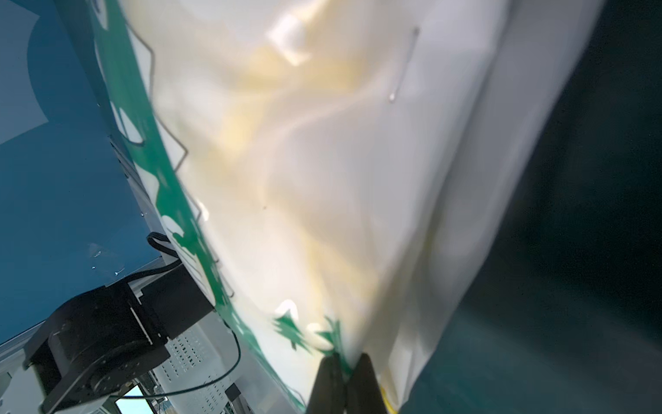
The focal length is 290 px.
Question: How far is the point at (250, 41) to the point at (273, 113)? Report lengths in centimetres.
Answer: They're about 1.5 centimetres apart.

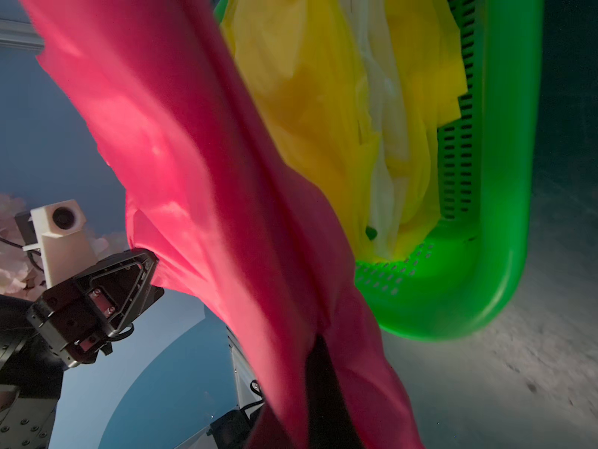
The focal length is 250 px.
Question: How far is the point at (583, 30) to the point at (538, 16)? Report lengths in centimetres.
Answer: They're about 8.4 centimetres apart.

